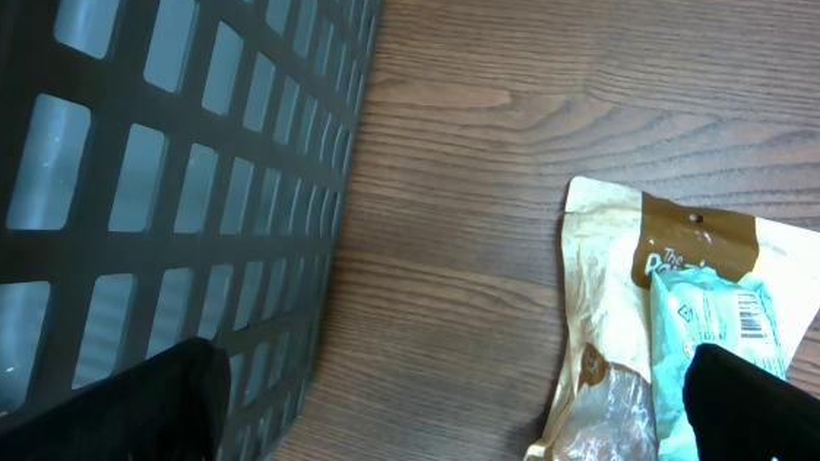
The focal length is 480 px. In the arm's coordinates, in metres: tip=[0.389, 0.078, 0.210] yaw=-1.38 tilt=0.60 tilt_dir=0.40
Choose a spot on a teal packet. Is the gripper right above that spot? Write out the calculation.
Teal packet: at (711, 309)
Where the gripper would land: (492, 293)
Gap right in the image ≈ 0.117 m
Gap up in the image ≈ -0.003 m
Image right, in the arm's axes = (cos(yaw), sin(yaw)) = (cos(-1.38), sin(-1.38)) = (0.190, -0.982)
Image up, in the arm's axes = (-sin(yaw), cos(yaw)) = (0.982, 0.190)
Move = gap right · image right + gap up · image up = 0.117 · (0.190, -0.982) + (-0.003) · (0.982, 0.190) = (0.019, -0.115) m
Goal = tip + move = (0.389, 0.078) + (0.019, -0.115) = (0.408, -0.037) m
Distance to move = √(0.019² + (-0.115)²) = 0.117 m
Lined up (within 0.02 m)? 0.117 ≥ 0.02, so no
